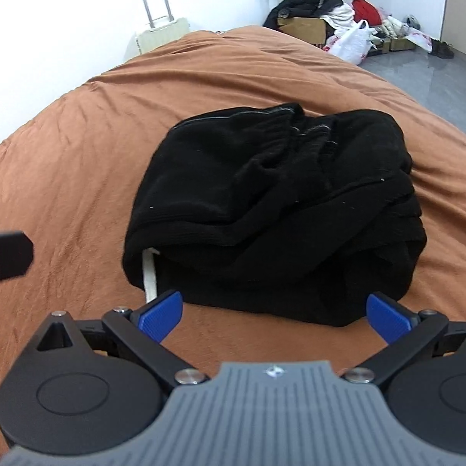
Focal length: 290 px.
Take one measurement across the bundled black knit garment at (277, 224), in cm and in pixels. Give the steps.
True span: about 23.8 cm
Opposite edges: (263, 312), (297, 104)
Span in pixels = sqrt((297 - 263)^2 + (312 - 104)^2) = 211 px
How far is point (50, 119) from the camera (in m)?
0.702
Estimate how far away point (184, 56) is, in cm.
69.8
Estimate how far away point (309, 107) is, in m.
0.509
